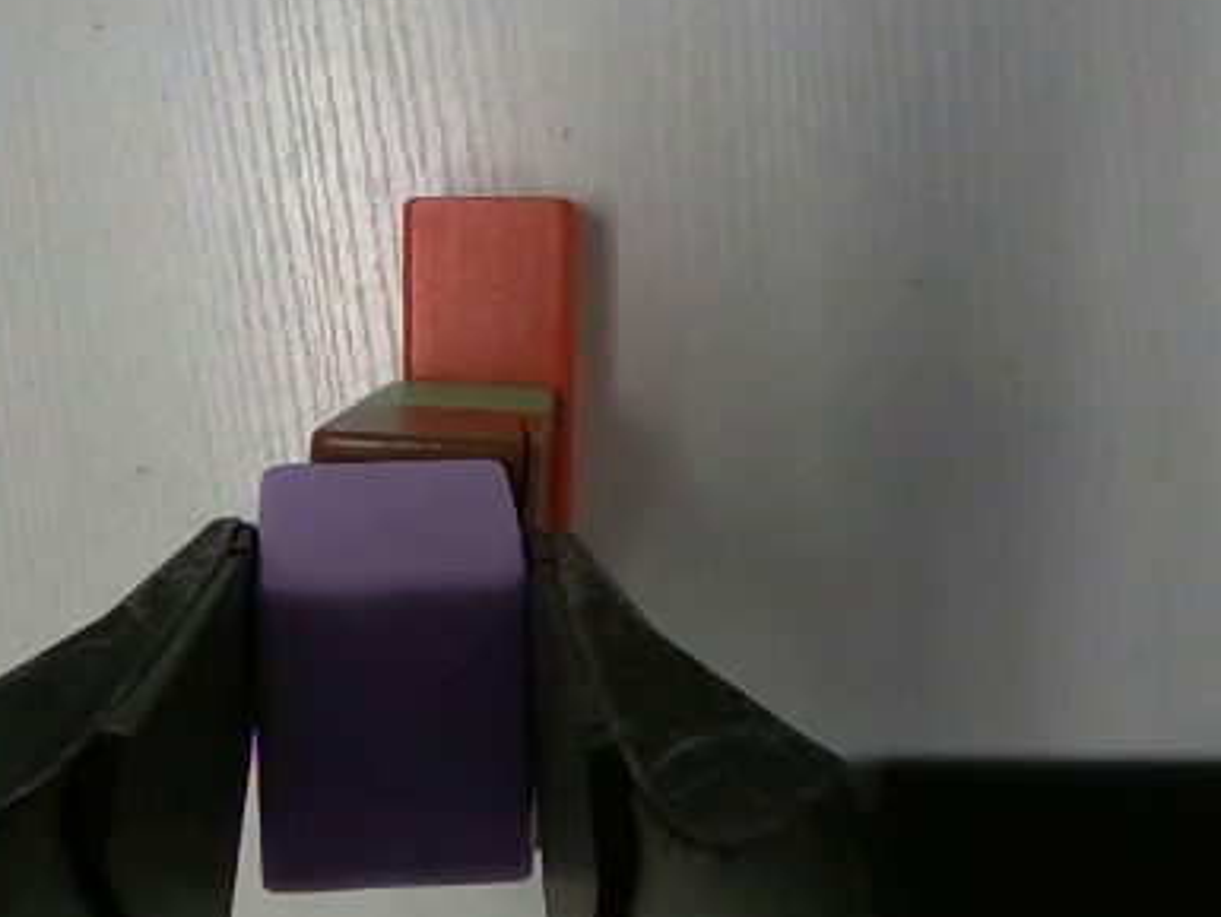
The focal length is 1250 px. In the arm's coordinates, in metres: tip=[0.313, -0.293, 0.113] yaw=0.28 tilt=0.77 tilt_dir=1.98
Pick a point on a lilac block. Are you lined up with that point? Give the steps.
Lilac block: at (388, 677)
Where the gripper would land if lowered vertically: (397, 558)
Error right in the picture ≈ 0.002 m
Error up in the picture ≈ -0.009 m
Picture right, in the arm's axes = (cos(yaw), sin(yaw)) = (cos(0.28), sin(0.28)) = (0.961, 0.276)
Picture up, in the arm's axes = (-sin(yaw), cos(yaw)) = (-0.276, 0.961)
Move = error right × picture right + error up × picture up = 0.002 × (0.961, 0.276) + (-0.009) × (-0.276, 0.961) = (0.004, -0.008) m
Goal = tip + move = (0.313, -0.293) + (0.004, -0.008) = (0.317, -0.301) m
Length of the move = √(0.004² + (-0.008)²) = 0.009 m
Lined up (within 0.02 m)? 0.009 < 0.02, so yes
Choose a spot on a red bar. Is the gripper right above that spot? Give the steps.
Red bar: at (493, 312)
Where the gripper would land if lowered vertically: (397, 558)
Error right in the picture ≈ 0.005 m
Error up in the picture ≈ 0.027 m
Picture right, in the arm's axes = (cos(yaw), sin(yaw)) = (cos(0.28), sin(0.28)) = (0.961, 0.276)
Picture up, in the arm's axes = (-sin(yaw), cos(yaw)) = (-0.276, 0.961)
Move = error right × picture right + error up × picture up = 0.005 × (0.961, 0.276) + 0.027 × (-0.276, 0.961) = (-0.003, 0.027) m
Goal = tip + move = (0.313, -0.293) + (-0.003, 0.027) = (0.310, -0.266) m
Length of the move = √((-0.003)² + 0.027²) = 0.027 m
Lined up (within 0.02 m)? 0.027 ≥ 0.02, so no
